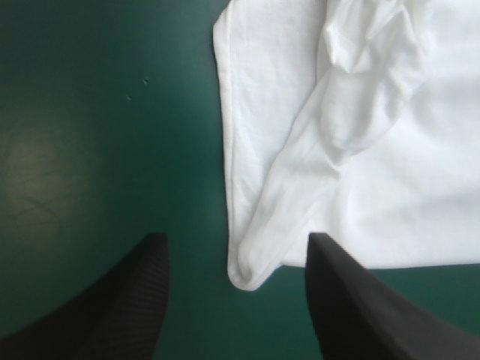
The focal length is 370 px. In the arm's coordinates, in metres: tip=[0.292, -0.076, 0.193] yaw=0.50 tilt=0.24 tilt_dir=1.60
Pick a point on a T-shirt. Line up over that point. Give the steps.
T-shirt: at (390, 150)
Going straight down, the gripper lands at: (218, 186)
Error right in the picture: about 0.108 m
Error up in the picture: about 0.020 m
Picture right, in the arm's axes = (cos(yaw), sin(yaw)) = (cos(0.50), sin(0.50)) = (0.878, 0.479)
Picture up, in the arm's axes = (-sin(yaw), cos(yaw)) = (-0.479, 0.878)
Move = error right * picture right + error up * picture up = 0.108 * (0.878, 0.479) + 0.020 * (-0.479, 0.878) = (0.085, 0.069) m
Goal = tip + move = (0.292, -0.076) + (0.085, 0.069) = (0.377, -0.007) m
Distance to move = sqrt(0.085^2 + 0.069^2) = 0.109 m
Already lined up (within 0.02 m)? 0.109 >= 0.02, so no
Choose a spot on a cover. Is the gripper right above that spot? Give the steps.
Cover: at (274, 180)
Going straight down, the gripper lands at: (218, 186)
Error right in the picture: about 0.033 m
Error up in the picture: about 0.005 m
Picture right, in the arm's axes = (cos(yaw), sin(yaw)) = (cos(0.50), sin(0.50)) = (0.878, 0.479)
Picture up, in the arm's axes = (-sin(yaw), cos(yaw)) = (-0.479, 0.878)
Move = error right * picture right + error up * picture up = 0.033 * (0.878, 0.479) + 0.005 * (-0.479, 0.878) = (0.027, 0.020) m
Goal = tip + move = (0.292, -0.076) + (0.027, 0.020) = (0.319, -0.056) m
Distance to move = sqrt(0.027^2 + 0.020^2) = 0.034 m
Lined up (within 0.02 m)? 0.034 >= 0.02, so no
